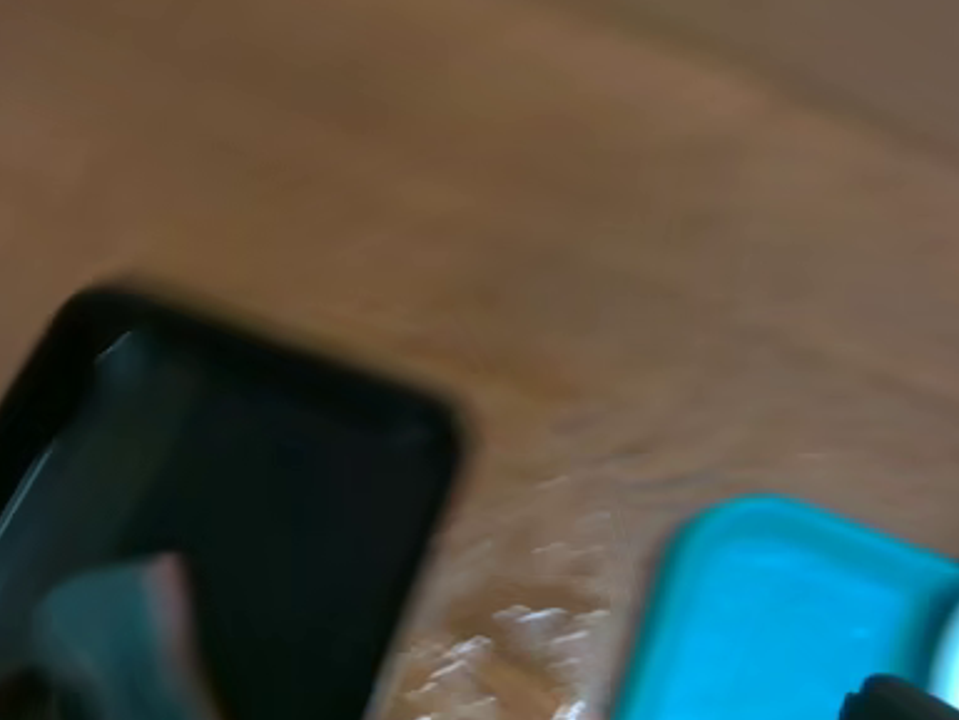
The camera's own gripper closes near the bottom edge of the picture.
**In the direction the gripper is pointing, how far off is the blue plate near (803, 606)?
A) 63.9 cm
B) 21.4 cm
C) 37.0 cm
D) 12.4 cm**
B

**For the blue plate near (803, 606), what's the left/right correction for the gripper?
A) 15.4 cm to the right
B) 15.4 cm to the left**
A

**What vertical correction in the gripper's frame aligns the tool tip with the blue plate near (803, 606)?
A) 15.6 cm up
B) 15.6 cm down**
B

